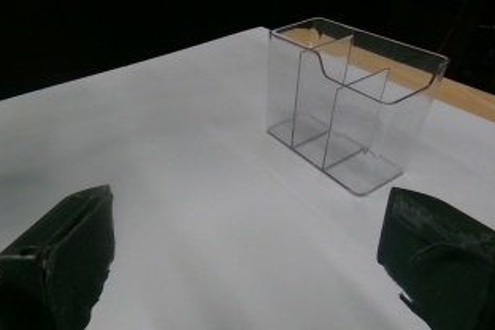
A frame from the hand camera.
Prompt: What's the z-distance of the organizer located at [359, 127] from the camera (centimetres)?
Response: 25

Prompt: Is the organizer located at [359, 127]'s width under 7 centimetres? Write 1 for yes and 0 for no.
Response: 0

